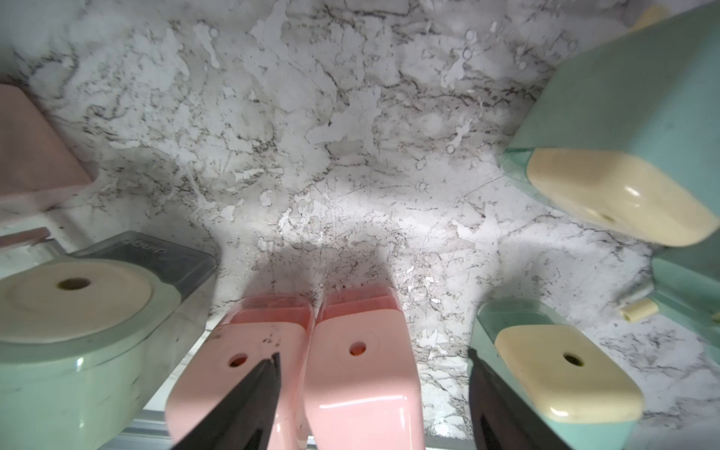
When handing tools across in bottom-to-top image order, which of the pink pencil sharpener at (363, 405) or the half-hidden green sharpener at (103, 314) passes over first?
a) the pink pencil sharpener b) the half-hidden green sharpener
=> a)
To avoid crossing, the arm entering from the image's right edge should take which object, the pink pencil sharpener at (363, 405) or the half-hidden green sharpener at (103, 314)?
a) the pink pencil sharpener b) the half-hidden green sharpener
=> a)
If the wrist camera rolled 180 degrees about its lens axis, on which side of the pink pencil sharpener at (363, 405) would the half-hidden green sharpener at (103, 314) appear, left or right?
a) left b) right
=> b)
